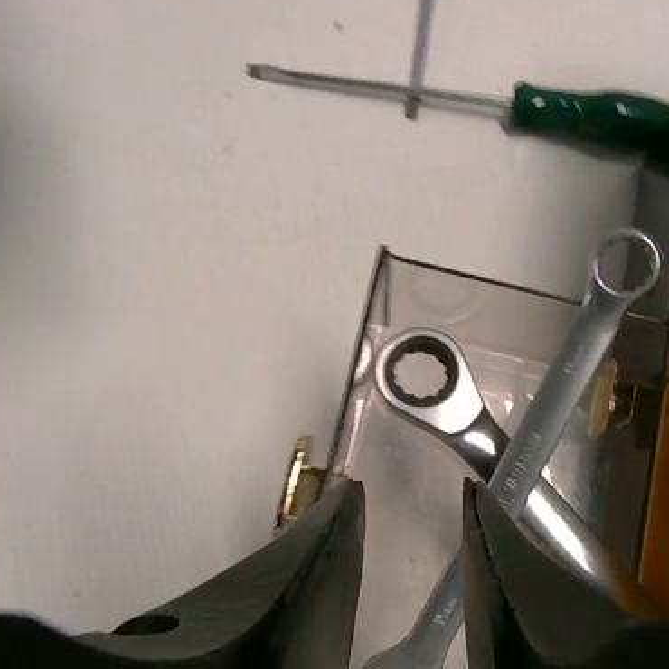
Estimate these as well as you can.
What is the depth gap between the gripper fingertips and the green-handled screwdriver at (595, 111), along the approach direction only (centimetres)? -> Close to 30.2 cm.
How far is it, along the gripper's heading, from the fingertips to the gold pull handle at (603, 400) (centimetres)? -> 13.5 cm or so.
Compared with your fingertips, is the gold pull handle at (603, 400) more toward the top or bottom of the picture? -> The gold pull handle at (603, 400) is closer to the top edge than the fingertips.
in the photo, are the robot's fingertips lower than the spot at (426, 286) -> Yes.
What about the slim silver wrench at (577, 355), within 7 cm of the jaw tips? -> No.
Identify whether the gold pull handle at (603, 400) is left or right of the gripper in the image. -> Right for the gold pull handle at (603, 400).
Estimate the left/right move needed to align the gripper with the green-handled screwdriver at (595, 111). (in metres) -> Maybe 0.091 m to the right.
